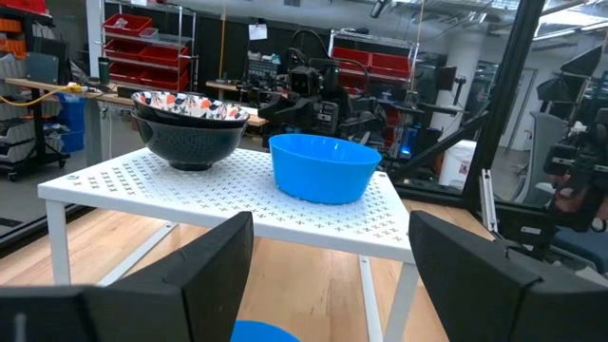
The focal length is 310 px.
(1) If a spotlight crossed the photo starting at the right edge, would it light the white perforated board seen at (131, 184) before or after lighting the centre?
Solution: After.
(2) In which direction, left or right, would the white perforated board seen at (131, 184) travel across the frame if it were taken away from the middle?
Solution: Left.
